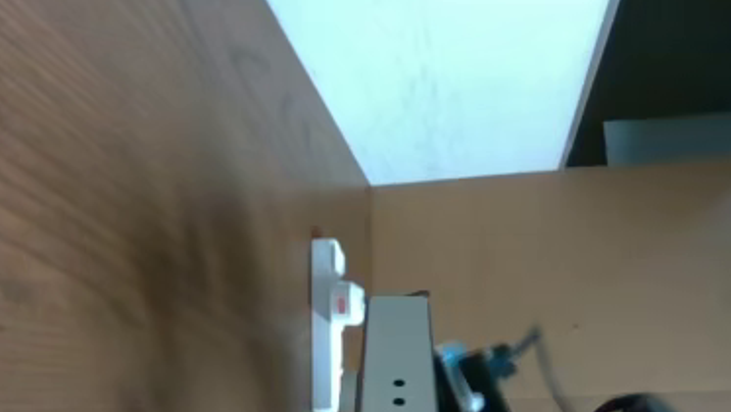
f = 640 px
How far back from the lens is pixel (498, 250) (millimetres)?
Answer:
1150 millimetres
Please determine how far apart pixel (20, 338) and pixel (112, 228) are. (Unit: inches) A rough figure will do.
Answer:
4 inches
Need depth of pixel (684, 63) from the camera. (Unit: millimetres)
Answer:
908 millimetres
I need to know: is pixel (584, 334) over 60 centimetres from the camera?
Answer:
Yep
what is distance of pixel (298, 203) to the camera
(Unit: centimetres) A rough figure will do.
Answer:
75 centimetres
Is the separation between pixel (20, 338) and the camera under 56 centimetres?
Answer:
Yep
